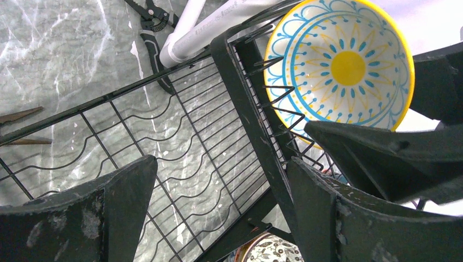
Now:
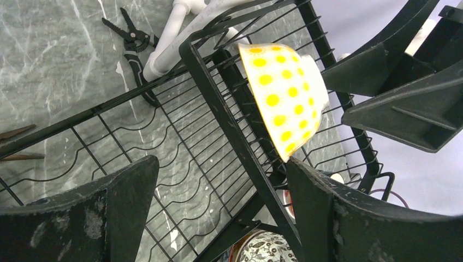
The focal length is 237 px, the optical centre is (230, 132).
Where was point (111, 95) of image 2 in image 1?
[124, 79]
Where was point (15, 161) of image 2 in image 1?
[20, 145]
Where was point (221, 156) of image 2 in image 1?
[235, 150]
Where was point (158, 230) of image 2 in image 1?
[165, 222]
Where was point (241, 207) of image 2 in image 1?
[251, 203]
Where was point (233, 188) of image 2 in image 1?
[245, 183]
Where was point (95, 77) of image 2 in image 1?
[108, 57]
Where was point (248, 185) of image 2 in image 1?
[261, 180]
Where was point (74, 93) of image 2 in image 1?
[85, 74]
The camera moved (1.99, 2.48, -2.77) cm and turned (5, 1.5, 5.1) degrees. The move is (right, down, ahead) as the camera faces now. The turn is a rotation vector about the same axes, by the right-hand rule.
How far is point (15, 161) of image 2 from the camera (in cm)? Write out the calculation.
Same point in image 1: (20, 145)
Lens distortion: small
Without the rotation = (20, 145) rotated by (-5, -1.5, -5.1) degrees = (9, 186)
Parallax in y = 186 - 161 = 25 px
Pixels from centre = 186 - 132 = 54 px
Depth = (focal length · move down - pixels from centre · move ahead) / parallax = (237 · 2.48 - 54 · (-2.77)) / 25 = (587.76 - (-149.58)) / 25 = 737.34 / 25 = 29.5 cm
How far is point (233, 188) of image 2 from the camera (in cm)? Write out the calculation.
Same point in image 1: (245, 183)
Lens distortion: small
Without the rotation = (245, 183) rotated by (-5, -1.5, -5.1) degrees = (245, 204)
Parallax in y = 204 - 188 = 16 px
Pixels from centre = 204 - 132 = 72 px
Depth = (focal length · move down - pixels from centre · move ahead) / parallax = (237 · 2.48 - 72 · (-2.77)) / 16 = (587.76 - (-199.44)) / 16 = 787.2 / 16 = 49.2 cm
